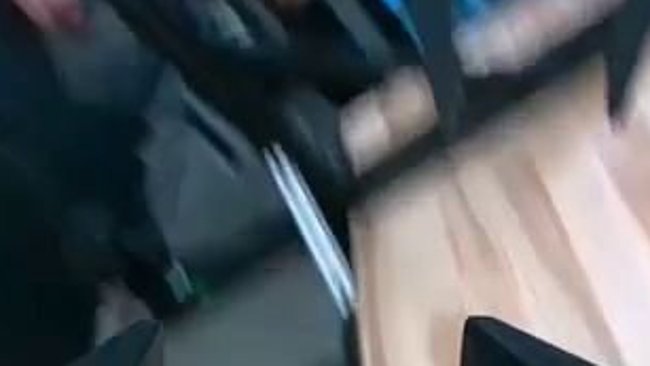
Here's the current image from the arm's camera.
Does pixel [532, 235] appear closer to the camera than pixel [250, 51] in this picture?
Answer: yes
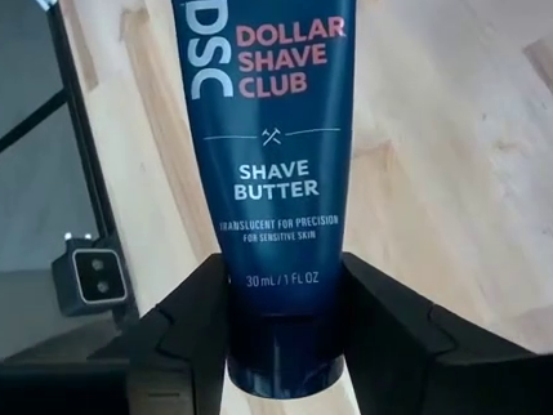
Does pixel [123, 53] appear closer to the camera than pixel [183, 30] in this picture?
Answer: no
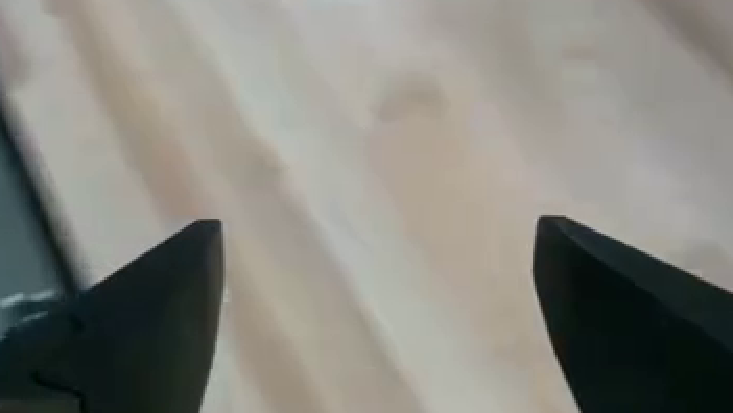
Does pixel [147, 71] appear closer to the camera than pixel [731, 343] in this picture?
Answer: no
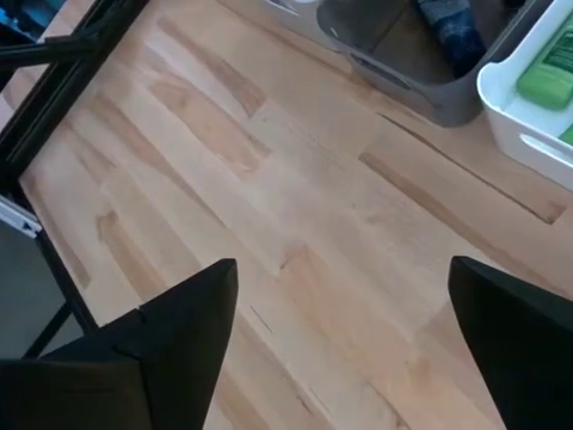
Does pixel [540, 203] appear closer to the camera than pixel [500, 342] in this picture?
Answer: no
